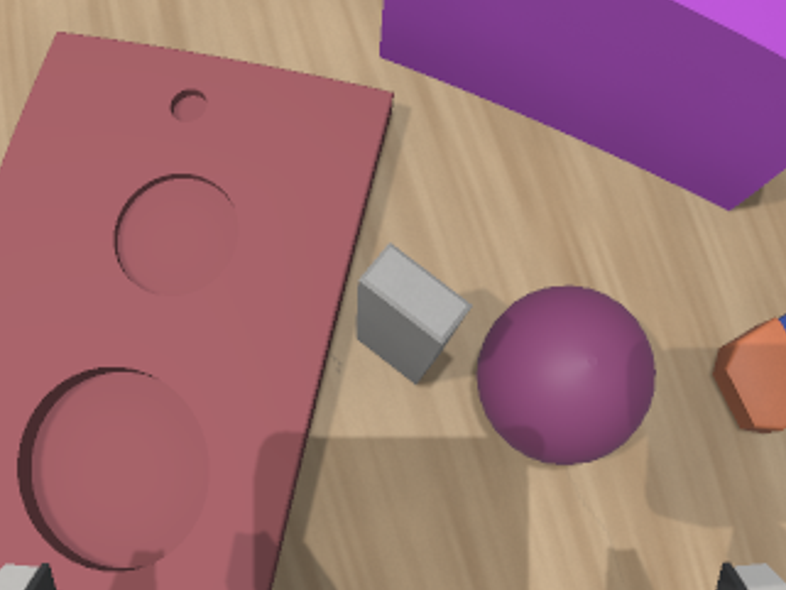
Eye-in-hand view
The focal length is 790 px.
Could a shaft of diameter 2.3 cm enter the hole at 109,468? Yes.
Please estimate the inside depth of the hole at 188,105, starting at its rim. 0.4 cm.
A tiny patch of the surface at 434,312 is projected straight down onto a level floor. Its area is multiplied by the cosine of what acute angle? 1 deg.
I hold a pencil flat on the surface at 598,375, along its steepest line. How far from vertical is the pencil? 81 deg.
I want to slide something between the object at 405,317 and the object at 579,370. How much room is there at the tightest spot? 0.8 cm.
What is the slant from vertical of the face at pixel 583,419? 54 deg.
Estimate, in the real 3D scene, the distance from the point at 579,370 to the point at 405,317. 3.9 cm.
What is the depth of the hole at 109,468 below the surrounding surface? 0.9 cm.
